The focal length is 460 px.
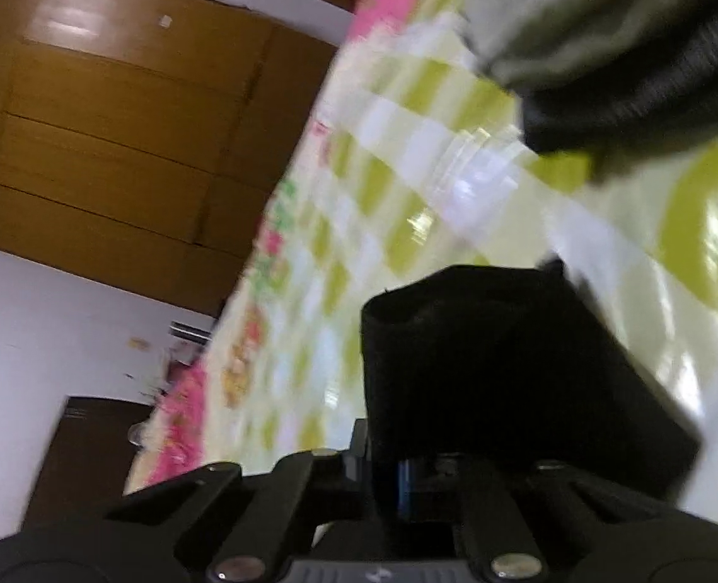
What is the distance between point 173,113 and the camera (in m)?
2.125

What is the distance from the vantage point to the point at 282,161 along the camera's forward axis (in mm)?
2343

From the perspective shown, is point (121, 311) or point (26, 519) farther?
point (121, 311)

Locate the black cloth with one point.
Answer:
[497,376]

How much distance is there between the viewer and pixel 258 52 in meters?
2.062

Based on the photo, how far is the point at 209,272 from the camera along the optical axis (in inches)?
102.11

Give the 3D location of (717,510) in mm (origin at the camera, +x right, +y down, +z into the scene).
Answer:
(104, 62, 95)

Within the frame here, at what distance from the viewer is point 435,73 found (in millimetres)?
364

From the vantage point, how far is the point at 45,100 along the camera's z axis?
193.8 centimetres

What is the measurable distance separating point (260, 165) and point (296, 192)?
157.2cm

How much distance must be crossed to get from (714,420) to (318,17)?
2.918 m

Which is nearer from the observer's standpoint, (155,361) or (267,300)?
(267,300)

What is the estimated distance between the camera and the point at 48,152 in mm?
2081

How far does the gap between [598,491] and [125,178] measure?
8.583 ft

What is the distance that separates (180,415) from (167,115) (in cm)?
152.1

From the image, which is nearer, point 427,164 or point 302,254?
point 427,164

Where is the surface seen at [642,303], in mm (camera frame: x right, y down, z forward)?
(105, 3, 151)

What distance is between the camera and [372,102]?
0.466 metres
